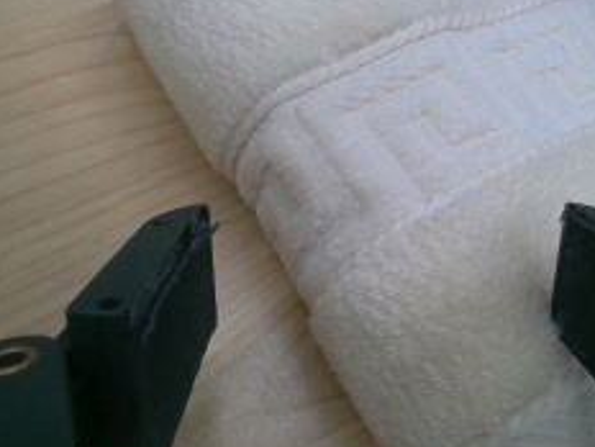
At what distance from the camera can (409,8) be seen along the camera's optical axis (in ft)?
0.454

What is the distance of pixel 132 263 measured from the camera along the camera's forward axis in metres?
0.080

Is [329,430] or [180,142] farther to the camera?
[180,142]

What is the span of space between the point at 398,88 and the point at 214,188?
2.35 inches

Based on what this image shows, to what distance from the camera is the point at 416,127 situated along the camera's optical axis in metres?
0.124

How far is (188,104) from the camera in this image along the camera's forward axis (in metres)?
0.142

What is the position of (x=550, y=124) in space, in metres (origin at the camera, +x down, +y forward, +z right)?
(-0.024, 0.130, 0.061)

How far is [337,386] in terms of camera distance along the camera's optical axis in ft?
0.434

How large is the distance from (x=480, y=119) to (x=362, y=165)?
0.032 m

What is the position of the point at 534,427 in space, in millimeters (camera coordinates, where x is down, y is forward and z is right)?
(36, 96, 42)

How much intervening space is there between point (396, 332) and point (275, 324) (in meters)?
0.040

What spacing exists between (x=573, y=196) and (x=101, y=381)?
101 mm

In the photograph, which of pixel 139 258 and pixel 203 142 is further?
pixel 203 142

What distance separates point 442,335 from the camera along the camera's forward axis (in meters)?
0.105

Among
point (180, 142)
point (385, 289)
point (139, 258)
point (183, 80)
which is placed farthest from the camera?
point (180, 142)

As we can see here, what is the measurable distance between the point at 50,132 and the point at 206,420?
93 mm

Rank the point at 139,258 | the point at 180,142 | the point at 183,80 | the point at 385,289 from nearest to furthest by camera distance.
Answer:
the point at 139,258
the point at 385,289
the point at 183,80
the point at 180,142

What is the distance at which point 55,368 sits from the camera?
64 mm

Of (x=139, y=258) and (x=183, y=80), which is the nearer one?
(x=139, y=258)

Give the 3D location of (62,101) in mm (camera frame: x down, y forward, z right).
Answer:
(-36, 168, -69)

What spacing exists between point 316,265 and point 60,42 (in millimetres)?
122

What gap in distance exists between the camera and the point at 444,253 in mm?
111

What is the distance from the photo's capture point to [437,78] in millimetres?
131
